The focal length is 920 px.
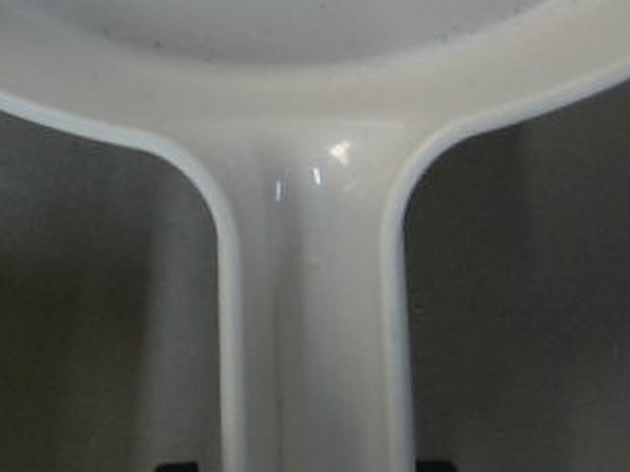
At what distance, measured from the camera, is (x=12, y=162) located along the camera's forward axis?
214 millimetres

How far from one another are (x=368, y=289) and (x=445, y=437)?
7.5 centimetres

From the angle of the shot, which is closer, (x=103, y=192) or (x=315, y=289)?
(x=315, y=289)

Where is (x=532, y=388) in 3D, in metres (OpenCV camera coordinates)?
(0.050, 0.035, 0.219)

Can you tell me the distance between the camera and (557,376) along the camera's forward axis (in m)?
0.219

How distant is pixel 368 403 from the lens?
0.159 meters

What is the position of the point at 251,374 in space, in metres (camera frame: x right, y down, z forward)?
(-0.011, 0.024, 0.161)

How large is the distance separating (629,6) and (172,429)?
14.0cm

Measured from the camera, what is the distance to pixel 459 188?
0.213m

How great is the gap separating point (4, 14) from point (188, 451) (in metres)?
0.113

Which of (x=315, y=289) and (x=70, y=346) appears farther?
(x=70, y=346)

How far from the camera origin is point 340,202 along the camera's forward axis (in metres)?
0.164

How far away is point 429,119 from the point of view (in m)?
0.166

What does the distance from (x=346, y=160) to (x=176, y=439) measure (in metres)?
0.093

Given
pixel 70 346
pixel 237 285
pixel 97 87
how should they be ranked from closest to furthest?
pixel 237 285 → pixel 97 87 → pixel 70 346

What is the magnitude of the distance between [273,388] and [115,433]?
7.6cm

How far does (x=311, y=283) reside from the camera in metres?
0.164

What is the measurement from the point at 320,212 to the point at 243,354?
0.094 feet

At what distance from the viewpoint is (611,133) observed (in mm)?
211

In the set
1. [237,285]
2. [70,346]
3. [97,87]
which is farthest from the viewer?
[70,346]

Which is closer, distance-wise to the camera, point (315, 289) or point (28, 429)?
point (315, 289)

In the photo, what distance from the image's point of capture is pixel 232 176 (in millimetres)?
162

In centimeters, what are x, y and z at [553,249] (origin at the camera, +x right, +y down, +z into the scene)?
(5.4, 0.3, 21.5)
